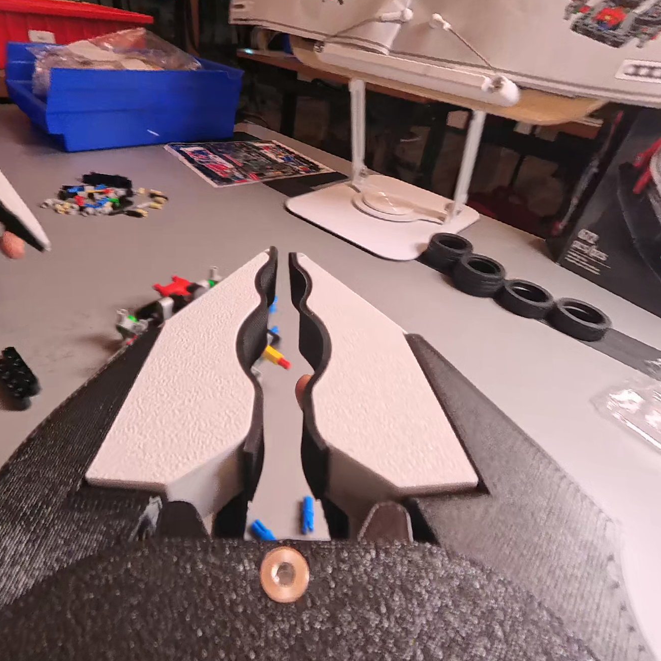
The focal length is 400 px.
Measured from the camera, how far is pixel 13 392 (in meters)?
0.203

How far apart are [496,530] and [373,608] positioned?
2.3 cm

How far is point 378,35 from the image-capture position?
1.204 ft

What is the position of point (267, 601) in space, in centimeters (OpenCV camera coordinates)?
(-0.8, 3.1, 5.0)

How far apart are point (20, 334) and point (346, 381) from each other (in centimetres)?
25.8

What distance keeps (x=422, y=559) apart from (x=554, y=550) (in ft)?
0.067

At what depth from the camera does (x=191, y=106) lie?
556 millimetres

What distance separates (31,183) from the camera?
40.1 centimetres

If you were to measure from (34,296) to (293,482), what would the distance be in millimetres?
227

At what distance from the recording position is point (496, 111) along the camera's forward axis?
350mm

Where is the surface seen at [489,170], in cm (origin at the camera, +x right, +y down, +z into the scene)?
(79.8, -83.8, 210.2)

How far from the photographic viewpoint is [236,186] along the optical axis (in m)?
0.489

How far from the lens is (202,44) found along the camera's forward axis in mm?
3519

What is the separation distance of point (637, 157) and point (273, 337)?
1.213 ft

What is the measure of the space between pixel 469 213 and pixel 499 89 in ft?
0.719

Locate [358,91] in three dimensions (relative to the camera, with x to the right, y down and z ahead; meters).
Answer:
(0.031, -0.279, 0.447)

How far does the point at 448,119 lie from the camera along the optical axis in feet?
6.469

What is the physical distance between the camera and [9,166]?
421 mm
